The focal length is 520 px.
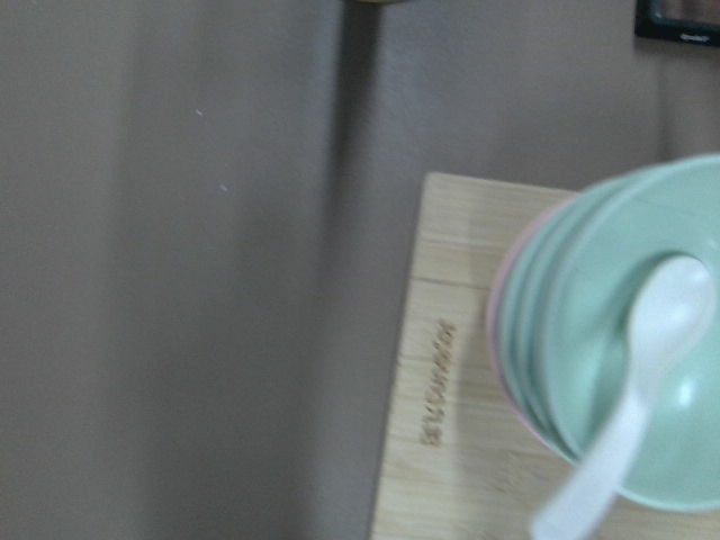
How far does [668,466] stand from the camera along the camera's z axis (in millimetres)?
220

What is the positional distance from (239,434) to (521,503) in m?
0.163

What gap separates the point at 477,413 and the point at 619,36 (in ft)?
0.803

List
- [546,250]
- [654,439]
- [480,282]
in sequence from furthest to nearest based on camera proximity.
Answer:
[480,282], [654,439], [546,250]

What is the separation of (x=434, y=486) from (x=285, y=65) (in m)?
0.261

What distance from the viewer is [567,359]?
0.232 m

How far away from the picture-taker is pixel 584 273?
0.775ft

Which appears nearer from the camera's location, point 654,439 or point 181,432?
point 654,439

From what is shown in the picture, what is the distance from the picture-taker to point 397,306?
303 mm

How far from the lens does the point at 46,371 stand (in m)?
0.299

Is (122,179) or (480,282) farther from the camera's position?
(122,179)

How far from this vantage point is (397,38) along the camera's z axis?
12.54 inches

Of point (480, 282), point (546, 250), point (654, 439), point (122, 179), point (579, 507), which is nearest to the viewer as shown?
point (579, 507)

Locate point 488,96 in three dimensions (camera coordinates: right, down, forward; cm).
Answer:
(7.7, -10.5, 31.6)

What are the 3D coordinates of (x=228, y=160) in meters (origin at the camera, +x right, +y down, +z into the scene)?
(-0.079, -0.065, 0.311)

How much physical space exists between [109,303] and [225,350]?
0.240 feet

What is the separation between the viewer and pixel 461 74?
0.317m

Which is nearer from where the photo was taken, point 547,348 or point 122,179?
point 547,348

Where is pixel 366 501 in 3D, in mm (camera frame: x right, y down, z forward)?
(3, 132, 294)

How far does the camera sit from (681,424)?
235 millimetres

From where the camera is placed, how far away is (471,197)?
297 mm

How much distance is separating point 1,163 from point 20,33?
8.2 cm

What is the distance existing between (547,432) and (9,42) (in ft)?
1.213
